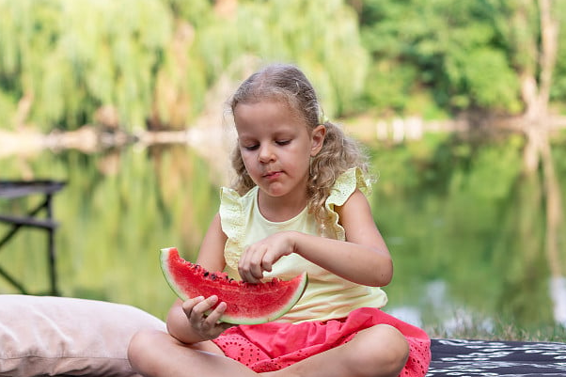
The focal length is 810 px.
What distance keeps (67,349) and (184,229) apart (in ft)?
28.8

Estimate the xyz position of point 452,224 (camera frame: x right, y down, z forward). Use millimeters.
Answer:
(2454, 516, 11808)

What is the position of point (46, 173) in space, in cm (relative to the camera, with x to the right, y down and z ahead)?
(-523, -33, 1769)

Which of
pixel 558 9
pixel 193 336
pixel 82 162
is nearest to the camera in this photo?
pixel 193 336

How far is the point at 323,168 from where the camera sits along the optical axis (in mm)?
2635

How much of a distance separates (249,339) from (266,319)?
351mm

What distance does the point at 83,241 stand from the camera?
1120 cm

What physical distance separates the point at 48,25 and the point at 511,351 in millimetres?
23598

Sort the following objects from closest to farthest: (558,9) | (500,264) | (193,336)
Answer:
(193,336)
(500,264)
(558,9)

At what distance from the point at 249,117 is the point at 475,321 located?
280 centimetres

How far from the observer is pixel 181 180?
55.5ft

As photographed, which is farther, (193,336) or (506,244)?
(506,244)

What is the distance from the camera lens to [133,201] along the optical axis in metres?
14.6

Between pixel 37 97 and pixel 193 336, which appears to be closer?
pixel 193 336

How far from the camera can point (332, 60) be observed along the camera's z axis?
73.1 ft

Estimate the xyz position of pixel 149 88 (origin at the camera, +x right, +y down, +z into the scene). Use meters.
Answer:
(-3.75, -2.81, 22.57)

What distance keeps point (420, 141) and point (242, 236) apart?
2633 centimetres

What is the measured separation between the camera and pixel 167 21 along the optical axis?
867 inches

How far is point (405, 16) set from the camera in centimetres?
3677

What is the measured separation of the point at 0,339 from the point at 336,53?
20226 mm

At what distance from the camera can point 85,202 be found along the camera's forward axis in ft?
48.0

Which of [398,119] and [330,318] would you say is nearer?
[330,318]

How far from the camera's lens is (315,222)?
2651mm
